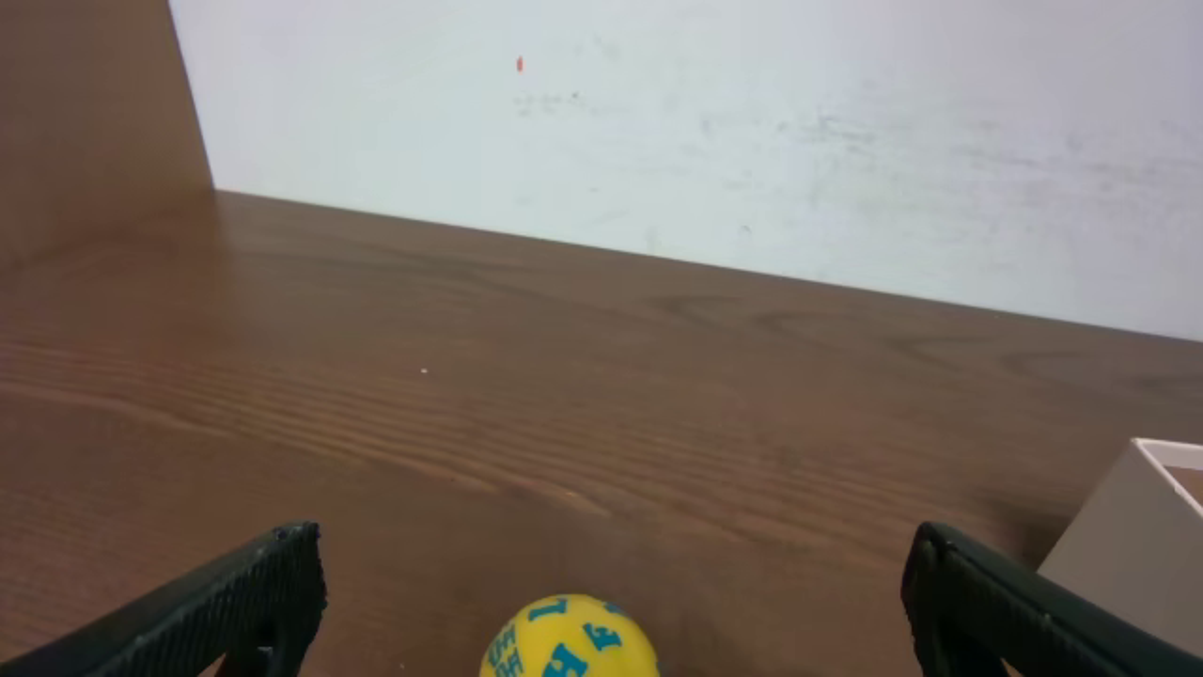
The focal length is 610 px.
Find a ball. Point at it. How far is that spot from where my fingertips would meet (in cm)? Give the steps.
Where the fingertips would meet: pixel (600, 555), depth: about 9.5 cm
Ball: pixel (570, 638), depth: about 19.3 cm
Forward = object depth - fingertip depth = 19.3 - 9.5 = 9.8 cm
Right of the fingertips: about -1.1 cm
Down from the fingertips: about 6.1 cm
Distance = sqrt(forward^2 + right^2 + down^2) = sqrt(9.8^2 + (-1.1)^2 + 6.1^2) = 11.6 cm
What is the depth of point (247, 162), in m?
0.657
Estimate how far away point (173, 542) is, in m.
0.283
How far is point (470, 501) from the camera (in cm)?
32.3
